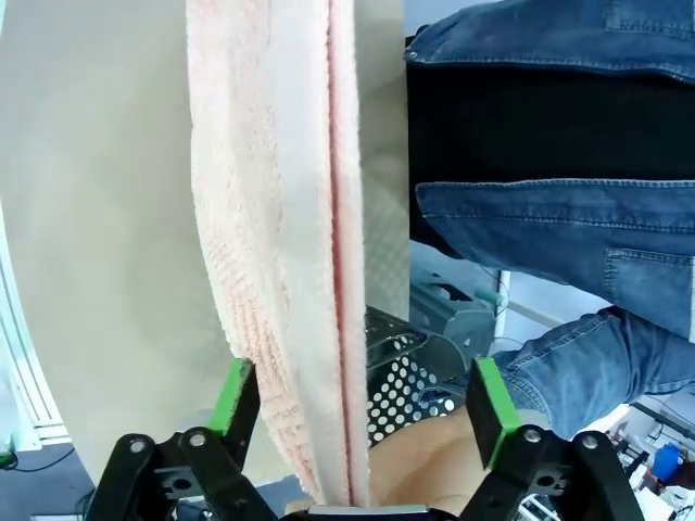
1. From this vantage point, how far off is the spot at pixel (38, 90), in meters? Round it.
about 0.35m
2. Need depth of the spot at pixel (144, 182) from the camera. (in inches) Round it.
about 17in
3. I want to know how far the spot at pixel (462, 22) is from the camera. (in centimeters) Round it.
about 44cm
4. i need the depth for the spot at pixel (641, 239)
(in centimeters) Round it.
about 32cm
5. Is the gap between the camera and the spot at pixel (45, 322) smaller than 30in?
yes
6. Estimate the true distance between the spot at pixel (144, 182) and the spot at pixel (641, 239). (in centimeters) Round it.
about 57cm
